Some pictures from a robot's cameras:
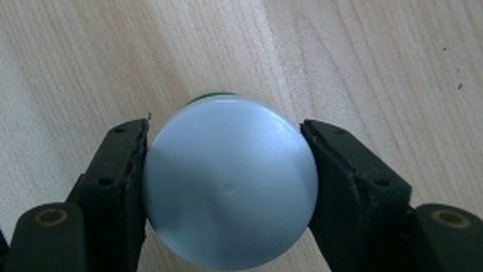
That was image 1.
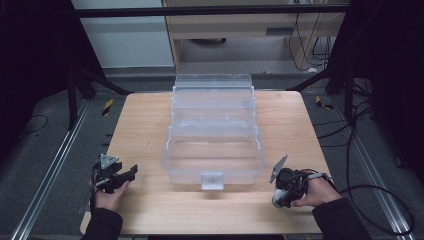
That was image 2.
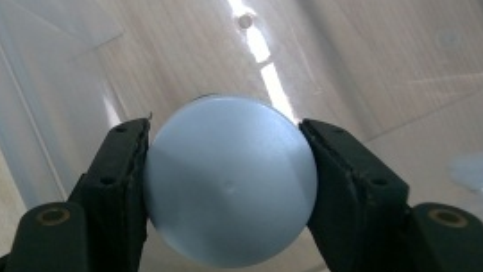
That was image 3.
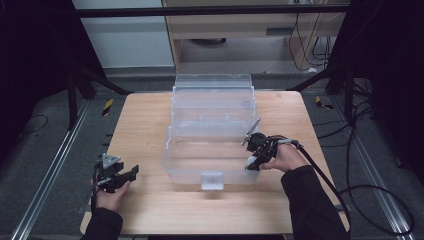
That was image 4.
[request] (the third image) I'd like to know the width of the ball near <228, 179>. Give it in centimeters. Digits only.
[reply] 3.8
